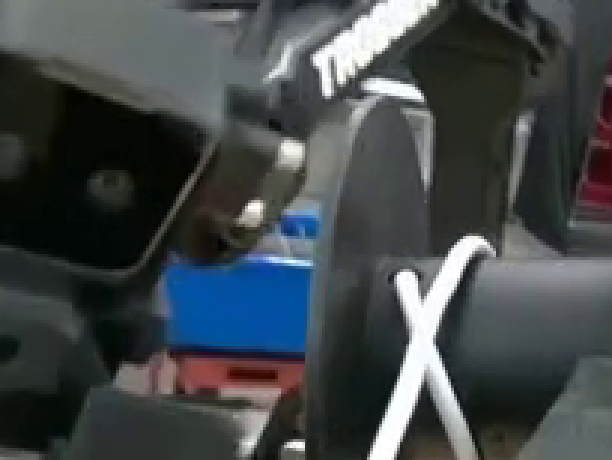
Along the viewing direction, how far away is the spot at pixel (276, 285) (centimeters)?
About 204.0 cm.
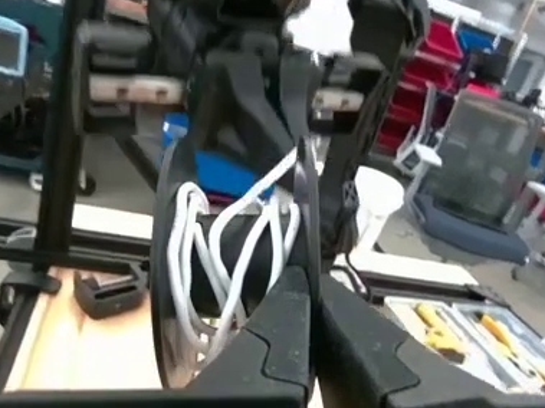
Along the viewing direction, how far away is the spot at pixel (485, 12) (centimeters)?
About 518.0 cm.
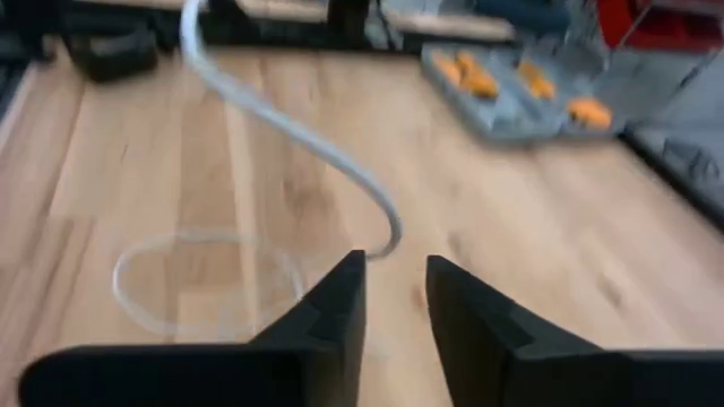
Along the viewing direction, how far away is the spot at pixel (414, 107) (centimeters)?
About 47.0 cm.
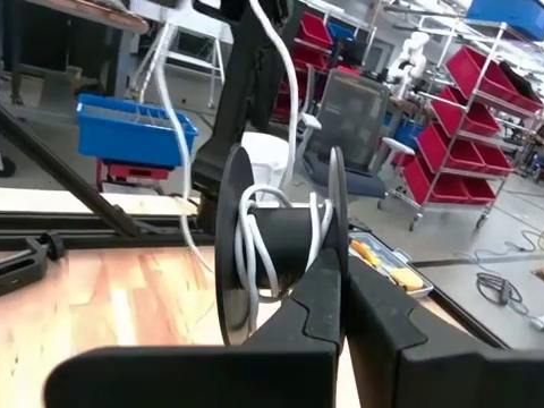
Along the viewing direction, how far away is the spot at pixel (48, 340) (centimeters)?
About 40.2 cm.
